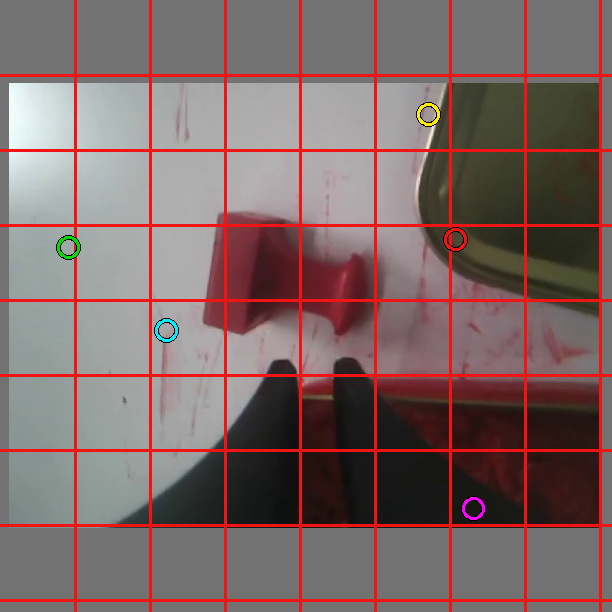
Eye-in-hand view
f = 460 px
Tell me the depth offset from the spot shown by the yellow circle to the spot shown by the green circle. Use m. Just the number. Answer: 0.074
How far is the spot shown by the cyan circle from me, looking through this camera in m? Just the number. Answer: 0.199
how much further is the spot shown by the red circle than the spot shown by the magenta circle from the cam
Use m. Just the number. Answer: 0.084
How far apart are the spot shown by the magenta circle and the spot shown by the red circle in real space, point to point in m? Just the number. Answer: 0.098
